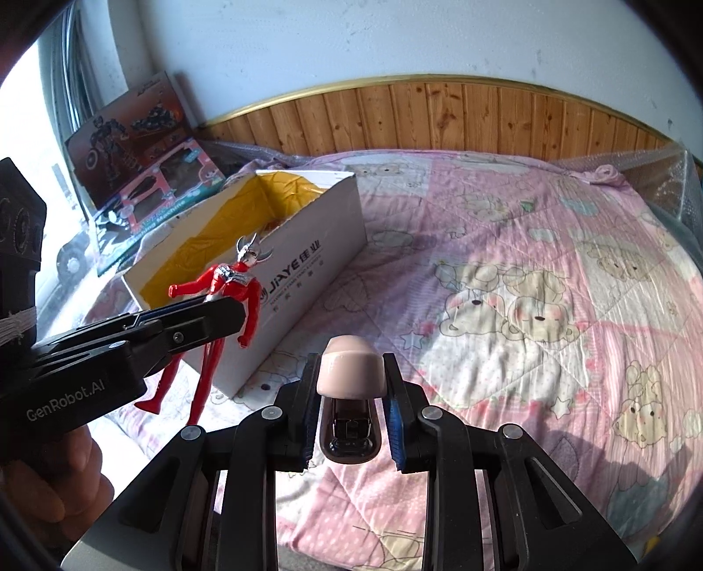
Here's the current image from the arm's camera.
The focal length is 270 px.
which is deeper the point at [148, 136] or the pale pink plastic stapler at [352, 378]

point at [148, 136]

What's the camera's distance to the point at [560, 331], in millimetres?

246

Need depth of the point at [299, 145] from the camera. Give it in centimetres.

74.1

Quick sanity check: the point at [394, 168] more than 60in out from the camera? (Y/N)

N.

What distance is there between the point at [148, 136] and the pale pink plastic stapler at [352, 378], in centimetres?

103.8

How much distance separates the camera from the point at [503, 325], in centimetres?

27.5

